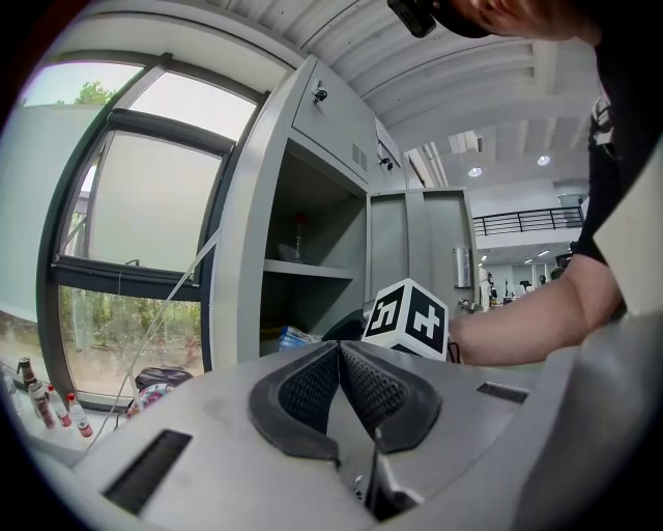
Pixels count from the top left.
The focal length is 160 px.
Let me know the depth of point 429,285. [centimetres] approximately 30.6 centimetres
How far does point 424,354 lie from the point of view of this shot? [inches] approximately 4.4 inches
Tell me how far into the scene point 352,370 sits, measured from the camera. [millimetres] approximately 88 millimetres
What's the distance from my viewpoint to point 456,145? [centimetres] approximately 336.6 centimetres
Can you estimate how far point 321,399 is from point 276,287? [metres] approximately 0.584 metres
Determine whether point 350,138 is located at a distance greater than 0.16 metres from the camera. yes
